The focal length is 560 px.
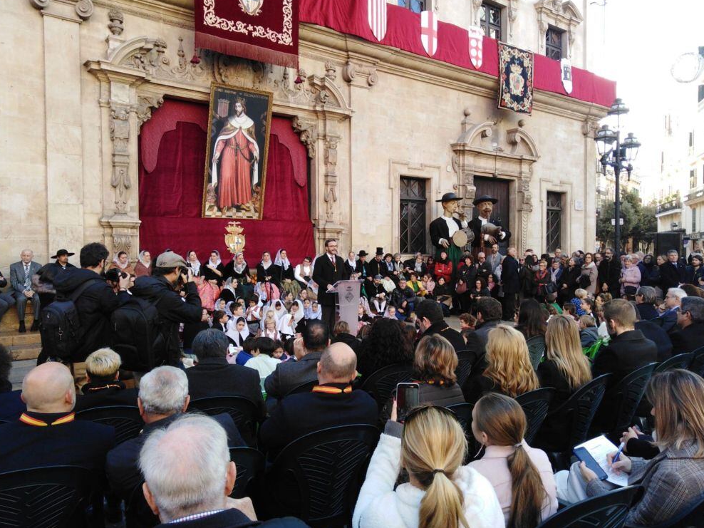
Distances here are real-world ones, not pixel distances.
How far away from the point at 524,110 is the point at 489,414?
55.4ft

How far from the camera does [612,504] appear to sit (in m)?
2.10

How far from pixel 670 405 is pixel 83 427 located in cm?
272

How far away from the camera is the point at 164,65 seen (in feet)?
37.5

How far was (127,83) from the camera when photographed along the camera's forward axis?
10813 millimetres

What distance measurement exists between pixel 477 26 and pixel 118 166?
11.9m

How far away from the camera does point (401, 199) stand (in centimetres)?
1579

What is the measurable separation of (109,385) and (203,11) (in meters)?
9.52

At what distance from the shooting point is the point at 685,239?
3438cm

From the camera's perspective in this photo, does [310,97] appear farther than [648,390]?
Yes

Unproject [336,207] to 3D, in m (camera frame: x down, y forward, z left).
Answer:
(-1.42, 14.05, 0.39)

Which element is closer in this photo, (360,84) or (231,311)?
(231,311)

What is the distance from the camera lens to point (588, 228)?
68.5 ft

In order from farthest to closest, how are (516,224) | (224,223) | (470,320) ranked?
(516,224) → (224,223) → (470,320)

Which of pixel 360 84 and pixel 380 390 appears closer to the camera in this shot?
pixel 380 390

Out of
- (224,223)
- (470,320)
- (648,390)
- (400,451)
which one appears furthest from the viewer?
(224,223)

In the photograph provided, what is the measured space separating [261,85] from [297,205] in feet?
9.65

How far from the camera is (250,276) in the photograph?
12022 mm

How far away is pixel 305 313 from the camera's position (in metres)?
11.3

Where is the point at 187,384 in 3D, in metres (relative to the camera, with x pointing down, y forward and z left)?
(0.64, 2.97, 0.88)

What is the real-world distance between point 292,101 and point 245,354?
8.28 meters

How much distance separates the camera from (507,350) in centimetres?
382

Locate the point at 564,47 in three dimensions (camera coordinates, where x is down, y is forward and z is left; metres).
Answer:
(-8.01, 20.63, -7.86)
